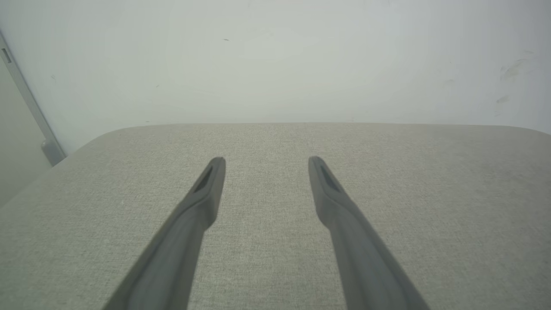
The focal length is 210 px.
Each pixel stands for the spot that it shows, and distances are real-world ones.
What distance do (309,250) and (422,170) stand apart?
0.226 m

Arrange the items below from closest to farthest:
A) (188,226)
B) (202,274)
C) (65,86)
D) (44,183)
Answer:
(188,226), (202,274), (44,183), (65,86)

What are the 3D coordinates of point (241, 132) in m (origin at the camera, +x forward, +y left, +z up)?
(0.431, 0.066, 0.031)

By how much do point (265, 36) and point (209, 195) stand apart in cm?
55.0

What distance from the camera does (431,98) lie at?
2.069 feet

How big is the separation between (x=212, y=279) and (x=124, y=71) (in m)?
0.633

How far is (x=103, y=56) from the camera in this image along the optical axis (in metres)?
0.561

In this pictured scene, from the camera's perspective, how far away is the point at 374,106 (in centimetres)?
64.2

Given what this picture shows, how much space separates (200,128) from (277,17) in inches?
13.07

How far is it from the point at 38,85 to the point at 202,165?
70.3cm

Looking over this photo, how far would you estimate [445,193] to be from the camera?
0.887ft

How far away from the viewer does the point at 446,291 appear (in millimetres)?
177

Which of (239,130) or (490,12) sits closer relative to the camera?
(239,130)

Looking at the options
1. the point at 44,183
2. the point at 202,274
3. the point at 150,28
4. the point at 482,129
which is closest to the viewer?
the point at 202,274

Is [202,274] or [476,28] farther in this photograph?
[476,28]

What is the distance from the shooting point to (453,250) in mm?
206

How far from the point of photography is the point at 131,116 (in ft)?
2.148

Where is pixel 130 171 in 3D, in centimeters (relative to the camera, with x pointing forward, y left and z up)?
(31.7, 21.9, -3.6)

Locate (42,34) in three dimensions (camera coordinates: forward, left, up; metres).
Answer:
(0.529, 0.627, 0.307)

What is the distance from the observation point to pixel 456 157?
34.3 centimetres

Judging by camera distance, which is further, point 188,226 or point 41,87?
point 41,87

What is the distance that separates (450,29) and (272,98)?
1.658 ft

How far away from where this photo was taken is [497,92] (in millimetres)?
618
